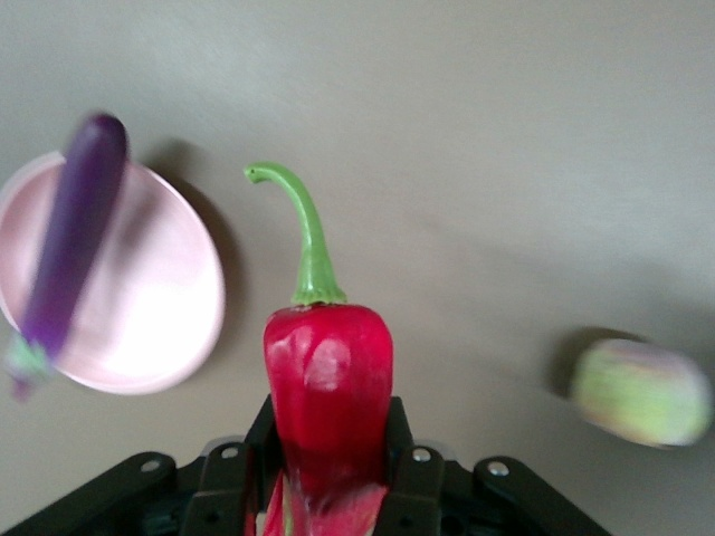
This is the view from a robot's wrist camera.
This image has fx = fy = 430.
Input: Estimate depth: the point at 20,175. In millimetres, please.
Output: approximately 358 mm
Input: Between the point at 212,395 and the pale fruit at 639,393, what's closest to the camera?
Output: the pale fruit at 639,393
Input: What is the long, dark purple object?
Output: It looks like an eggplant.
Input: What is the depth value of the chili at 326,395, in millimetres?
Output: approximately 124 mm
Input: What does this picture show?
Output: It shows a gripper holding a red pepper, with an eggplant on a pink plate and a pale green and purplish rounded object on a grey surface.
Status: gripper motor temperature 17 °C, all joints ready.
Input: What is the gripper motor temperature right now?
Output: The gripper motor temperature is 17 °C.
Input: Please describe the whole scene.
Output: A black gripper holds a shiny red pepper with a curved green stem above a plain grey surface. To the left, a long purple eggplant lies across a round pink plate. To the right sits a blurry, rounded object in pale green with purplish tints.
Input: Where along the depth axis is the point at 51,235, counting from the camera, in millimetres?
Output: approximately 298 mm
